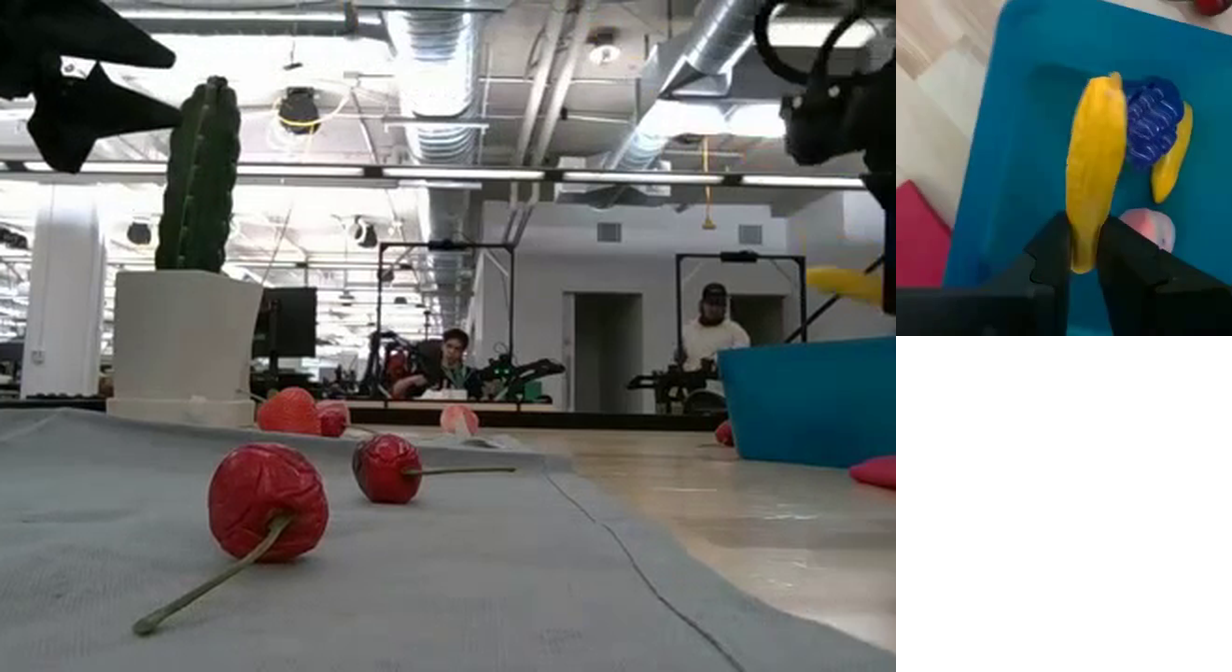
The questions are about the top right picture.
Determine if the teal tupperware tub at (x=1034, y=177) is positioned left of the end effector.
Yep.
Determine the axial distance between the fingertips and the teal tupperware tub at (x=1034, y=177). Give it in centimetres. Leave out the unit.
8.5
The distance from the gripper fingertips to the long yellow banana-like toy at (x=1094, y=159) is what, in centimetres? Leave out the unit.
4.0
